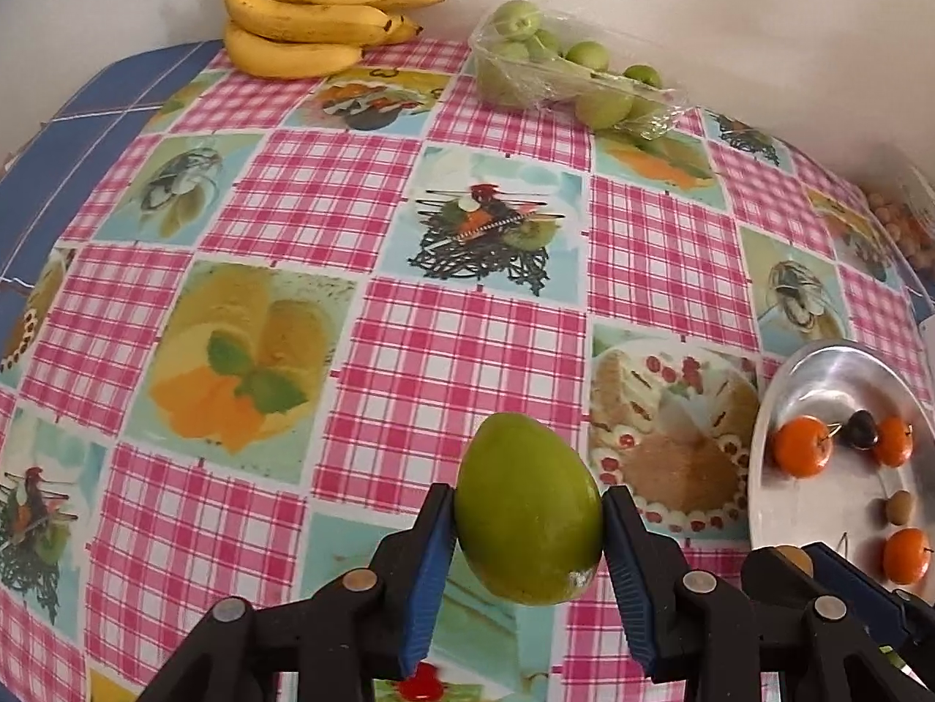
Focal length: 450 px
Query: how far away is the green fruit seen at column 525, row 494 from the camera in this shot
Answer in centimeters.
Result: 10.0
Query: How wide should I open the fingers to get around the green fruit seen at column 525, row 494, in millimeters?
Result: 36
